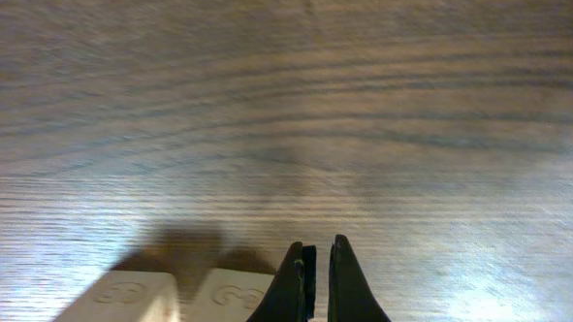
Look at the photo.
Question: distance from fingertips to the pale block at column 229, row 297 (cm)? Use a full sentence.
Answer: The distance separating the pale block at column 229, row 297 from the fingertips is 3.9cm.

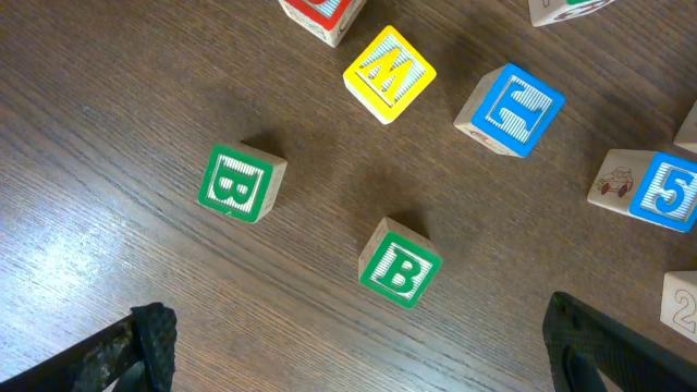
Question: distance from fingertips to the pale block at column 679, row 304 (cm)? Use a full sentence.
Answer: The distance separating the pale block at column 679, row 304 from the fingertips is 19.9cm.

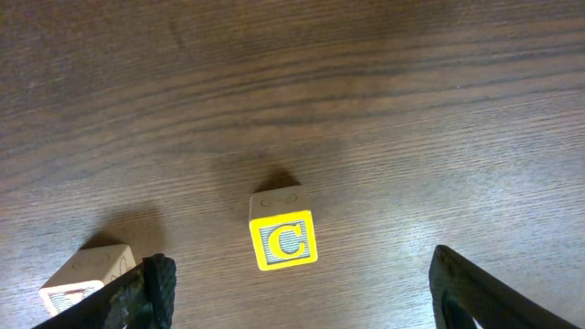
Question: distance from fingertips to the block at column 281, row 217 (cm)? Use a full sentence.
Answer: The distance separating the block at column 281, row 217 from the fingertips is 4.5cm.

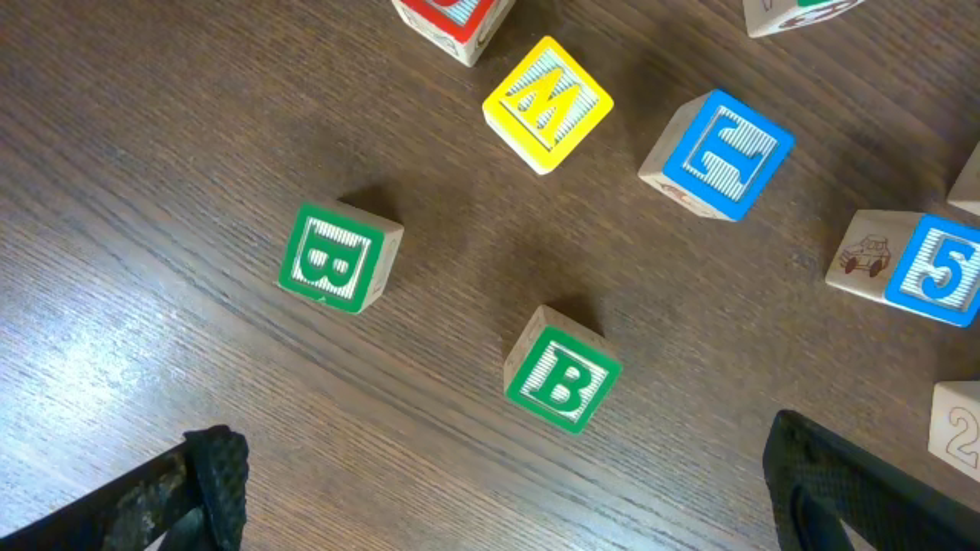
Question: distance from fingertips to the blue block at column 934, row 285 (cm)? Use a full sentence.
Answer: The distance separating the blue block at column 934, row 285 from the fingertips is 15.8cm.

